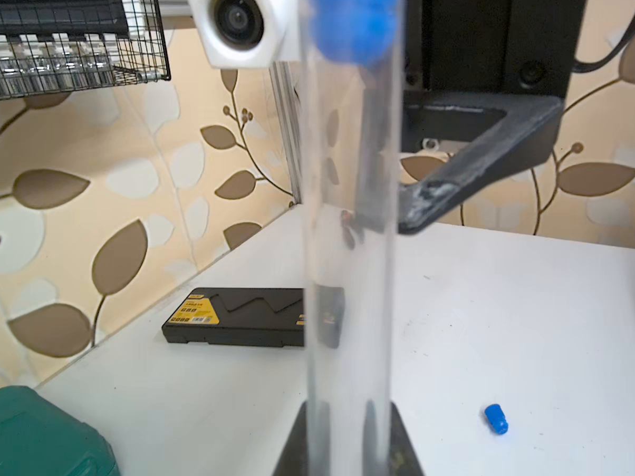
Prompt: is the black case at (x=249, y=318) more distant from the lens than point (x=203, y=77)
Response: no

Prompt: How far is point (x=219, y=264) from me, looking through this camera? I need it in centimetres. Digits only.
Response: 67.5

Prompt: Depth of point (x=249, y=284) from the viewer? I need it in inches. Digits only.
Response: 23.7

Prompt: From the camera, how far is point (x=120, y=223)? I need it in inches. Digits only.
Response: 22.7

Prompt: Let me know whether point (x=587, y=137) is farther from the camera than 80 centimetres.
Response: no

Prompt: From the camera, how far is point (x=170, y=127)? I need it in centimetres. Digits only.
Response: 61.8

